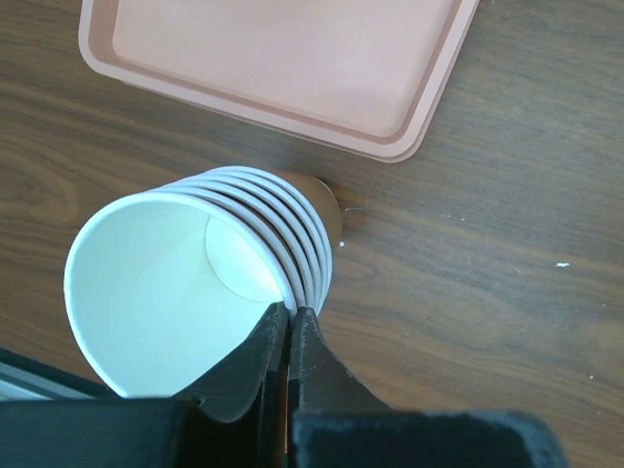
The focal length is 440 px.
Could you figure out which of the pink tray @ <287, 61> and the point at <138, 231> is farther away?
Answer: The pink tray @ <287, 61>
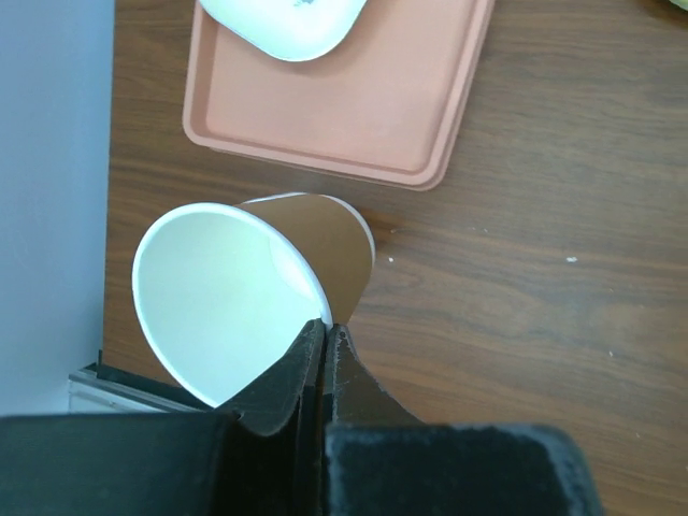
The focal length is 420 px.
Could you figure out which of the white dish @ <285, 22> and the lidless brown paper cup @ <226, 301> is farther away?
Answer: The white dish
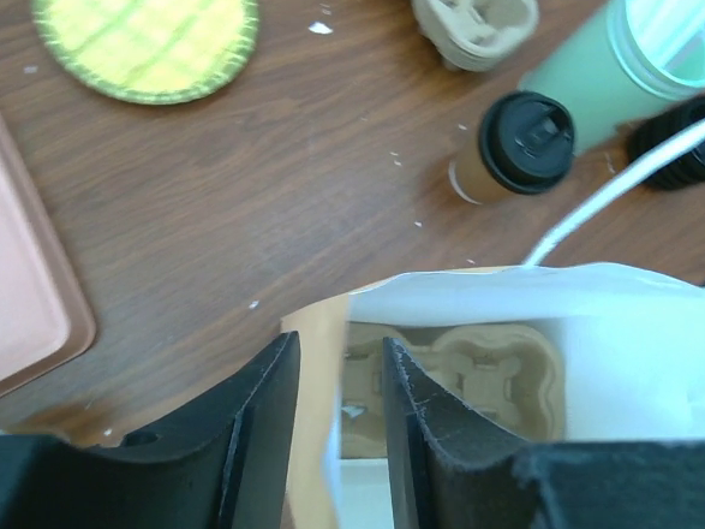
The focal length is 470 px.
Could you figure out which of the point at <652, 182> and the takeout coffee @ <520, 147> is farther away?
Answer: The point at <652, 182>
